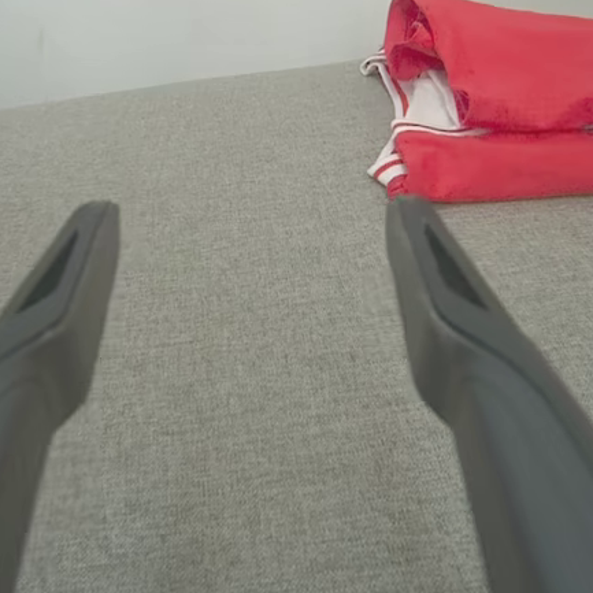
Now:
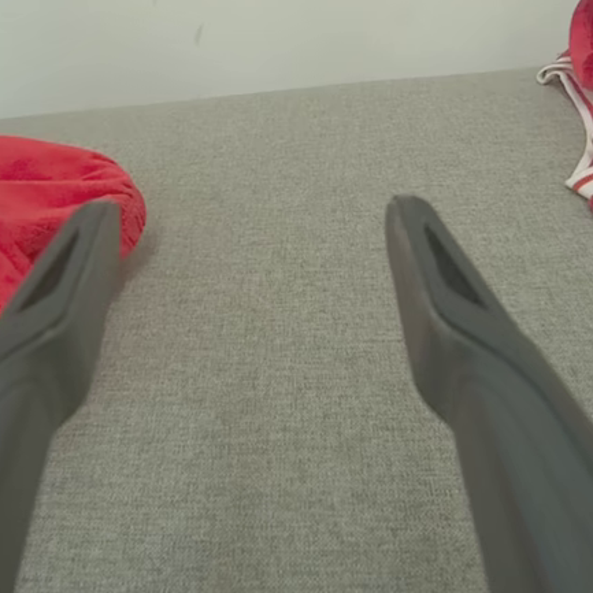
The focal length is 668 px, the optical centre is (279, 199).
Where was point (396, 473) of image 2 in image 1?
[172, 477]
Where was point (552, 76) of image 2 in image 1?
[373, 67]
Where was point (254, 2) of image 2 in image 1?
[92, 2]
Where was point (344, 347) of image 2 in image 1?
[134, 353]
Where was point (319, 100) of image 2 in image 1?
[149, 101]
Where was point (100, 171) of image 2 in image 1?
out of view
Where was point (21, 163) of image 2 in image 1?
out of view
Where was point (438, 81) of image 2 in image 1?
[268, 77]
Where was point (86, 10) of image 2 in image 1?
out of view
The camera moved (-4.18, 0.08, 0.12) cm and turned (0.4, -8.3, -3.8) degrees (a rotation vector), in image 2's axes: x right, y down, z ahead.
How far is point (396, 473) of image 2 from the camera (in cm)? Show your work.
Same point in image 1: (172, 477)
Lens distortion: small
Without the rotation = (172, 477) rotated by (-0.4, 8.3, 3.8) degrees = (251, 474)
Shift in x = 251 - 396 = -145 px
Pixels from centre = 251 - 279 = -28 px
Depth = (focal length · move right - pixels from centre · move ahead) / shift = (668 · (-4.18) - (-28) · 0.12) / (-145) = (-2792.24 - (-3.36)) / (-145) = -2788.88 / (-145) = 19.2 cm
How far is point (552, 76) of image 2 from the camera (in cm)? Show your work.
Same point in image 1: (373, 67)
Lens distortion: small
Without the rotation = (373, 67) rotated by (-0.4, 8.3, 3.8) degrees = (483, 78)
Shift in x = 483 - 552 = -69 px
Pixels from centre = 483 - 279 = 204 px
Depth = (focal length · move right - pixels from centre · move ahead) / shift = (668 · (-4.18) - 204 · 0.12) / (-69) = (-2792.24 - 24.48) / (-69) = -2816.72 / (-69) = 40.8 cm
